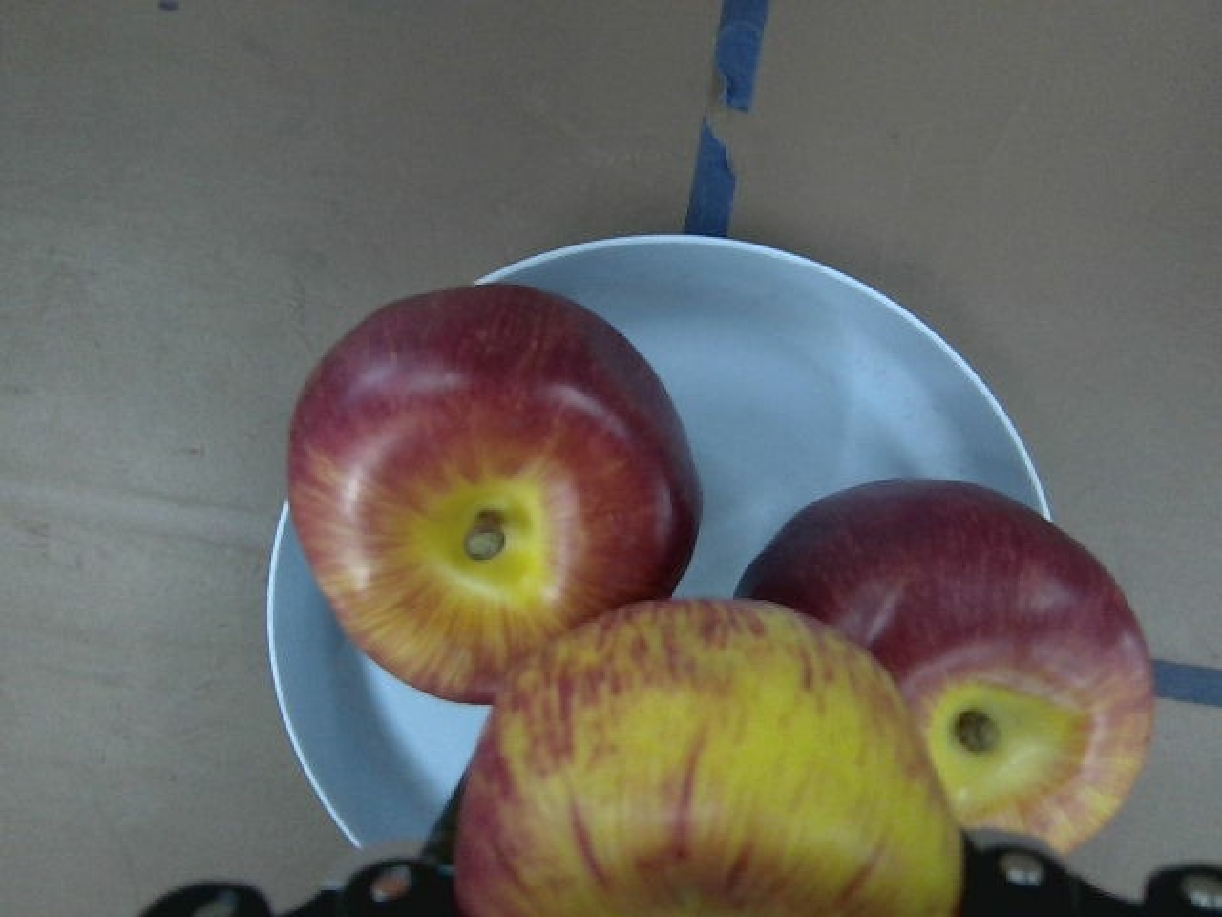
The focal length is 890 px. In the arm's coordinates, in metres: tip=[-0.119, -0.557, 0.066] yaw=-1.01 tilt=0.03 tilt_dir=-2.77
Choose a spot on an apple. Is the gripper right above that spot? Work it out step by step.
Apple: pixel (493, 488)
Where the gripper would land: (663, 649)
Offset right in the image: about -0.031 m
Offset up in the image: about 0.055 m
Image right, in the arm's axes = (cos(yaw), sin(yaw)) = (cos(-1.01), sin(-1.01)) = (0.532, -0.847)
Image up, in the arm's axes = (-sin(yaw), cos(yaw)) = (0.847, 0.532)
Move = offset right * image right + offset up * image up = -0.031 * (0.532, -0.847) + 0.055 * (0.847, 0.532) = (0.030, 0.056) m
Target = tip + move = (-0.119, -0.557) + (0.030, 0.056) = (-0.089, -0.501) m
Length of the move = sqrt(0.030^2 + 0.056^2) = 0.064 m
Lined up (within 0.02 m)? 0.064 >= 0.02, so no
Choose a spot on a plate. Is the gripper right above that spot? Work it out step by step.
Plate: pixel (812, 390)
Where the gripper would land: (663, 649)
Offset right in the image: about 0.035 m
Offset up in the image: about 0.065 m
Image right, in the arm's axes = (cos(yaw), sin(yaw)) = (cos(-1.01), sin(-1.01)) = (0.532, -0.847)
Image up, in the arm's axes = (-sin(yaw), cos(yaw)) = (0.847, 0.532)
Move = offset right * image right + offset up * image up = 0.035 * (0.532, -0.847) + 0.065 * (0.847, 0.532) = (0.074, 0.005) m
Target = tip + move = (-0.119, -0.557) + (0.074, 0.005) = (-0.045, -0.552) m
Length of the move = sqrt(0.074^2 + 0.005^2) = 0.074 m
Lined up (within 0.02 m)? 0.074 >= 0.02, so no
